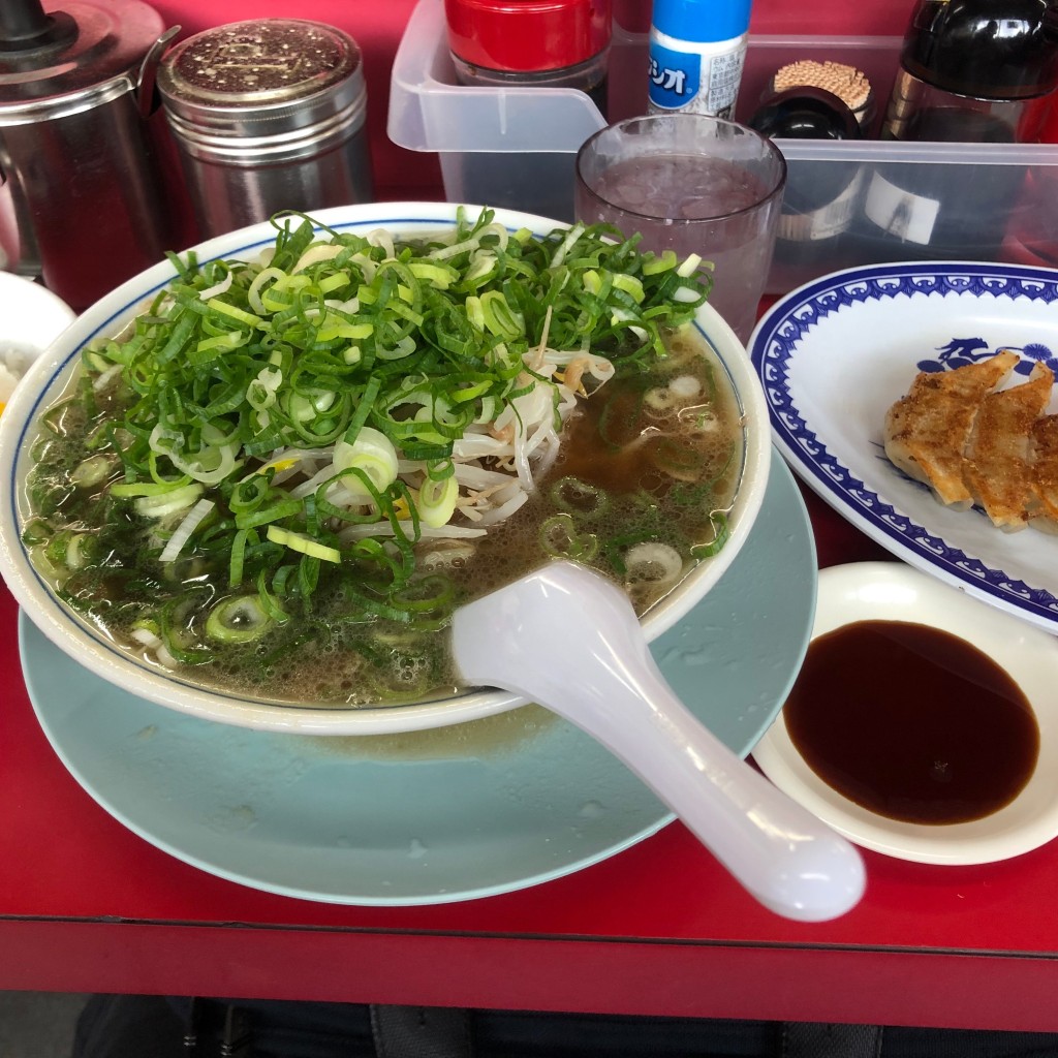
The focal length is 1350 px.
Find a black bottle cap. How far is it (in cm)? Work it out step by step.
Position in the image: (805, 116)
Edges: (754, 114), (858, 121)
Size in the image = √((858 - 754)² + (121 - 114)²) = 104 px
Actual size ≈ 4.1 cm
Distance from the camera = focal length × actual size / size in the image = 1350 × 4.1 / 104 = 53.2 cm
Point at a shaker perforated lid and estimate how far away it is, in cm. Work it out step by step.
Position in the image: (261, 78)
Edges: (158, 86), (361, 69)
Size in the image = √((361 - 158)² + (86 - 69)²) = 204 px
Actual size ≈ 7.6 cm
Distance from the camera = focal length × actual size / size in the image = 1350 × 7.6 / 204 = 50.3 cm
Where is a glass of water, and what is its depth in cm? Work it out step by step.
Position in the image: (691, 196)
Edges: (600, 131), (769, 256)
Size in the image = √((769 - 600)² + (256 - 131)²) = 210 px
Actual size ≈ 7.8 cm
Distance from the camera = focal length × actual size / size in the image = 1350 × 7.8 / 210 = 50.1 cm
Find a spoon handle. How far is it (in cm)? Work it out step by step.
Position in the image: (653, 735)
Edges: (497, 591), (846, 909)
Size in the image = √((846 - 497)² + (909 - 591)²) = 472 px
Actual size ≈ 11.7 cm
Distance from the camera = focal length × actual size / size in the image = 1350 × 11.7 / 472 = 33.5 cm
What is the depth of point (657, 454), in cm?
40.7
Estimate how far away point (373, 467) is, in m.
0.38
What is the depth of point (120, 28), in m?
0.53
